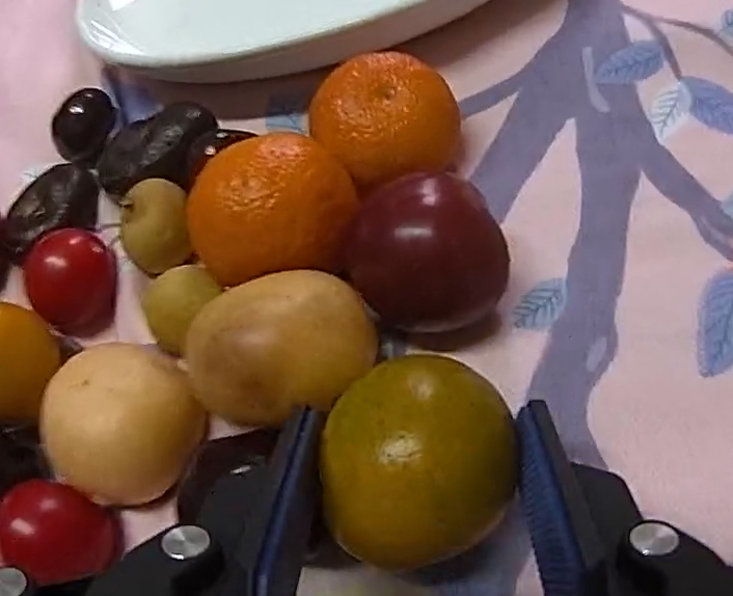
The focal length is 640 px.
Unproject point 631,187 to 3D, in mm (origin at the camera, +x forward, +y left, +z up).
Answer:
(173, -77, 32)

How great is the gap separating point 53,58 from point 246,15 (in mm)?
136

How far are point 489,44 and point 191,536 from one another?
20.3 centimetres

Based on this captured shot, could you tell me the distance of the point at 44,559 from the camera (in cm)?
13.2

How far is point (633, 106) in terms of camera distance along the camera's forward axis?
189mm

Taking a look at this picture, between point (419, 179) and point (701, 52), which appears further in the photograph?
point (701, 52)

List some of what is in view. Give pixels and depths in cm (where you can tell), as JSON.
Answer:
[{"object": "tan fruit", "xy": [281, 348], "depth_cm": 13.4}, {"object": "green-orange citrus", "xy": [418, 461], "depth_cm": 10.5}, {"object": "dark fruit", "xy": [220, 465]}]

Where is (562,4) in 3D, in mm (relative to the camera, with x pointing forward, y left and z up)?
(226, -76, 116)

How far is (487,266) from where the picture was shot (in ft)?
0.47

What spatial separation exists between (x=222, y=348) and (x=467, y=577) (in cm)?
7.4

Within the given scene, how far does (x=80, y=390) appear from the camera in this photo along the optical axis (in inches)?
5.78

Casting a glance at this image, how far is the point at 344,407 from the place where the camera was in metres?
0.12

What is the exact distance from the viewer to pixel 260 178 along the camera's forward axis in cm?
15.9

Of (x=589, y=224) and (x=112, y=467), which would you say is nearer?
(x=112, y=467)

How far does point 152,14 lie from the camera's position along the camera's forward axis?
0.30 metres

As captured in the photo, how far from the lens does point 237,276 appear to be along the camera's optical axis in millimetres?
165

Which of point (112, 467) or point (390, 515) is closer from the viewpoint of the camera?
point (390, 515)

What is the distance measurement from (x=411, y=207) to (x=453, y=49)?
10.9 centimetres
